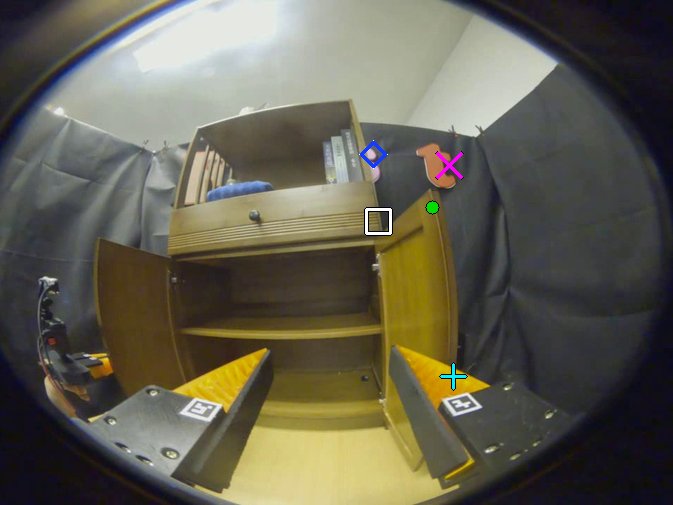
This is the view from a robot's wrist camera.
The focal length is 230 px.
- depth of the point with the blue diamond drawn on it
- 95.1 centimeters.
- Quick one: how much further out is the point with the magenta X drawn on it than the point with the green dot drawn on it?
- 74.0 centimeters.
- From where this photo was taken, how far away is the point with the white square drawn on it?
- 49.8 centimeters.
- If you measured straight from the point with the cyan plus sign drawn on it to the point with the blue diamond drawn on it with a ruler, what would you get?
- 104.8 centimeters.
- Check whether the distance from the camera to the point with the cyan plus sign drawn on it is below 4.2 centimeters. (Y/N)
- N.
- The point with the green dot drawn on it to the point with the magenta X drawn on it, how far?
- 98.1 centimeters.
